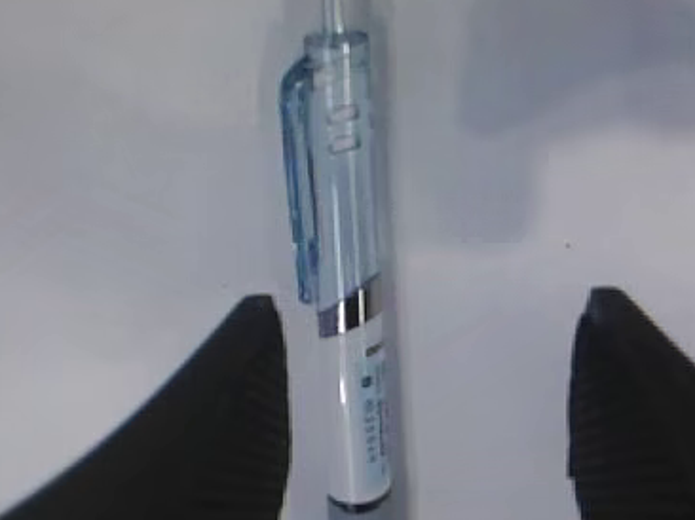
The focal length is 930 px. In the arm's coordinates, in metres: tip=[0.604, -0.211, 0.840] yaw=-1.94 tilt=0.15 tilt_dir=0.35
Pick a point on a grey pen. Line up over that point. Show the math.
Grey pen: pixel (327, 84)
Spot straight below the gripper: (443, 186)
Offset right in the picture ~ -0.019 m
Offset up in the picture ~ 0.019 m
Picture right, in the arm's axes = (cos(yaw), sin(yaw)) = (cos(-1.94), sin(-1.94)) = (-0.361, -0.933)
Picture up, in the arm's axes = (-sin(yaw), cos(yaw)) = (0.933, -0.361)
Move = offset right * picture right + offset up * picture up = -0.019 * (-0.361, -0.933) + 0.019 * (0.933, -0.361) = (0.025, 0.011) m
New position = tip + move = (0.604, -0.211) + (0.025, 0.011) = (0.629, -0.200) m
Length of the move = sqrt(0.025**2 + 0.011**2) = 0.027 m
Already lined up (within 0.02 m)? 0.027 >= 0.02, so no
